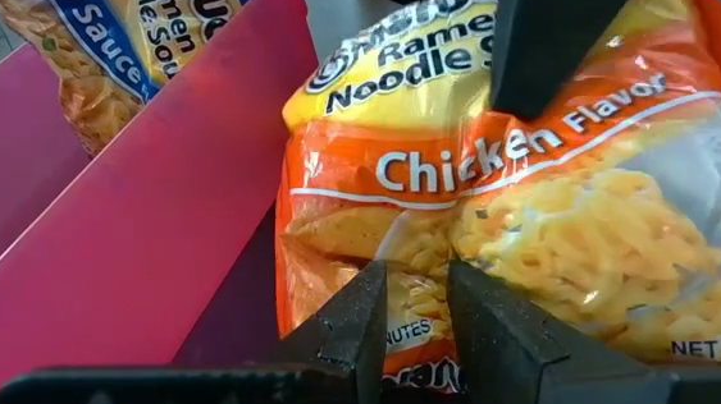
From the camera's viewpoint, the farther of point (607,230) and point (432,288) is point (432,288).
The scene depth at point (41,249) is 9.7 cm.
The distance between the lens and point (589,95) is 9.0 cm.
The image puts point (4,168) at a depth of 19.0 cm.
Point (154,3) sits 16.2 cm from the camera.
